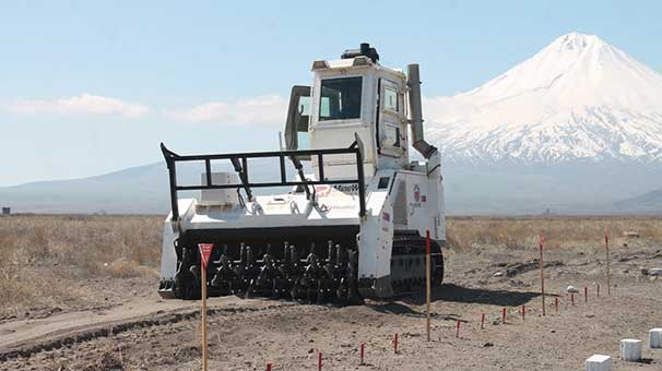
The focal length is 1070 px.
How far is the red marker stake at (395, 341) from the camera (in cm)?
1356.2
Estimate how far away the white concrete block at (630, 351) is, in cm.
1332.8
